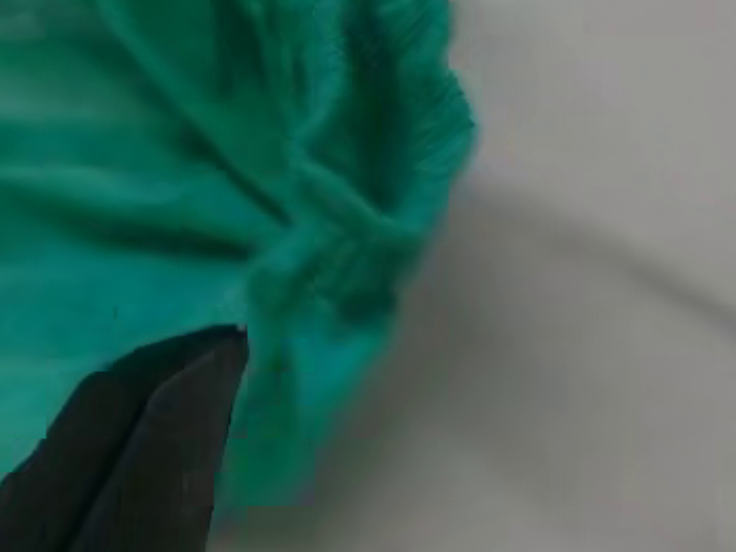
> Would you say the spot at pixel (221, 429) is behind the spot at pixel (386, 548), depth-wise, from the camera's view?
No
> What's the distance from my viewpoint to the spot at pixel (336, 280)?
14.6 cm
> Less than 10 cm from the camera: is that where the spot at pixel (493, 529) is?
No
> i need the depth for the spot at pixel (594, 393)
17.7 cm
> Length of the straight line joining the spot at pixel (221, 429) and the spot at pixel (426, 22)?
8.9 cm
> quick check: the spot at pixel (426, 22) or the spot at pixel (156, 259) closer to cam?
The spot at pixel (426, 22)
